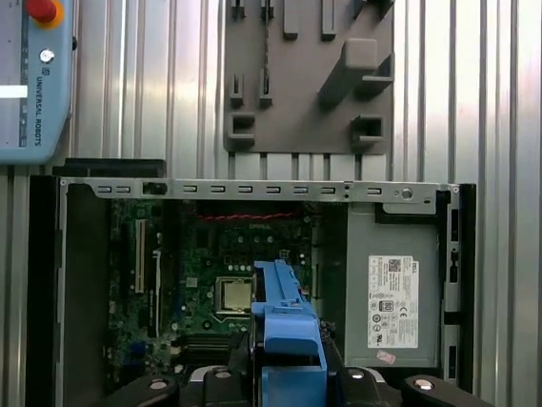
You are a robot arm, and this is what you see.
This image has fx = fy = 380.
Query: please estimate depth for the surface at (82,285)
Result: Approx. 34.6 centimetres.
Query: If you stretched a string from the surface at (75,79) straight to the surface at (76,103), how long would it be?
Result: Approx. 3.0 centimetres.
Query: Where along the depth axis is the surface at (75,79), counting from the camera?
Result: Approx. 46.2 centimetres.
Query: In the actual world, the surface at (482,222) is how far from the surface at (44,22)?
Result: Approx. 57.5 centimetres.
